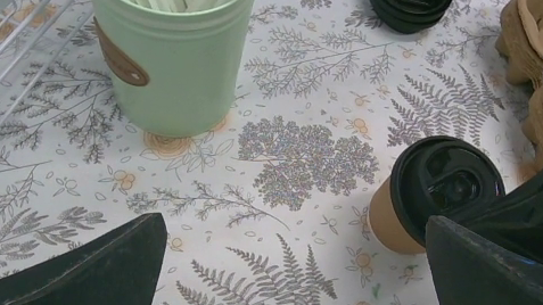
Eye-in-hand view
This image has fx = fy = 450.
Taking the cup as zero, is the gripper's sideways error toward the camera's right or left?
right

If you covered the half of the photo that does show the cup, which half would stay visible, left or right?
right

